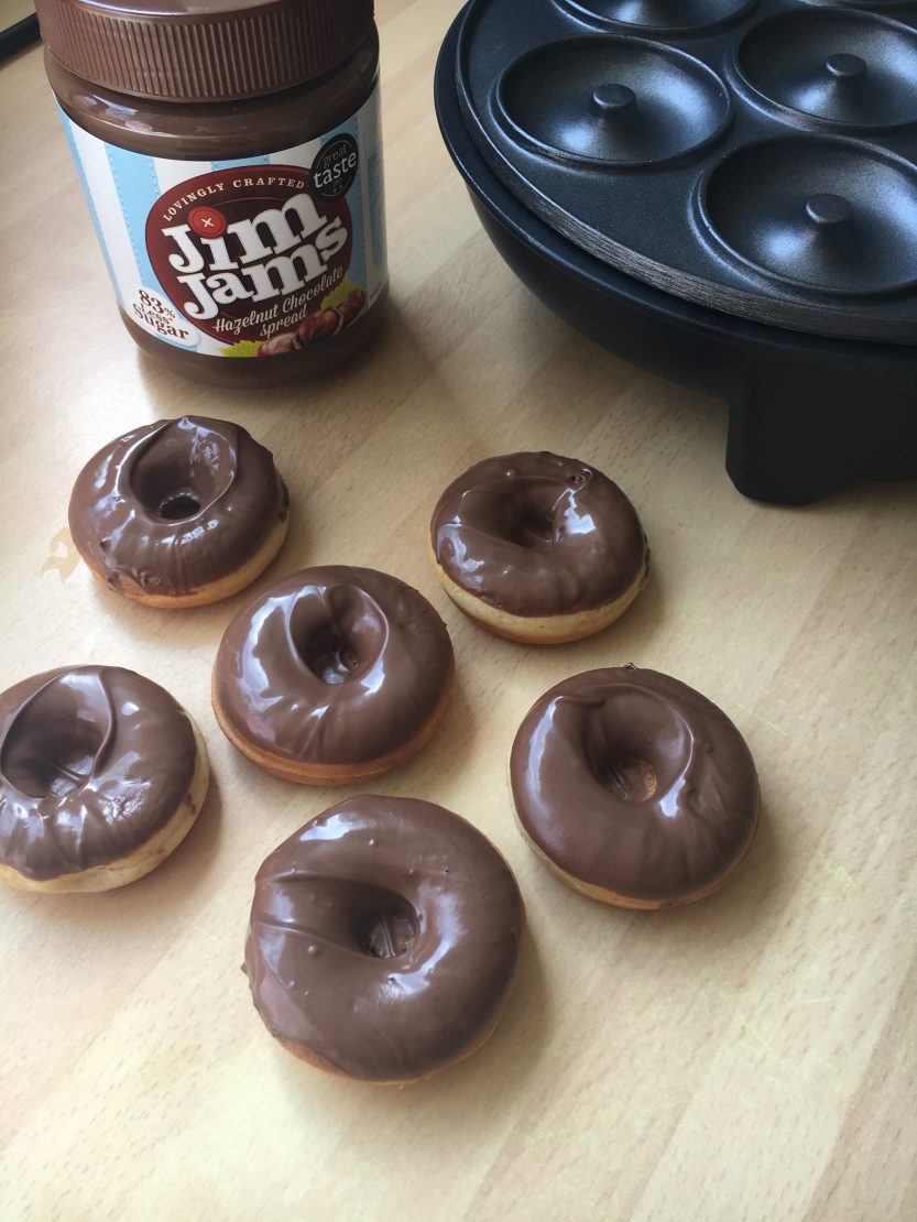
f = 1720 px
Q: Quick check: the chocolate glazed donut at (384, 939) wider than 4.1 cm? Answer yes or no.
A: yes
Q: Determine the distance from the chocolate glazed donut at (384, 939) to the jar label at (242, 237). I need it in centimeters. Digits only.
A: 16.4
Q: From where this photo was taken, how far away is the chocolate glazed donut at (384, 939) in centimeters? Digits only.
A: 36.1
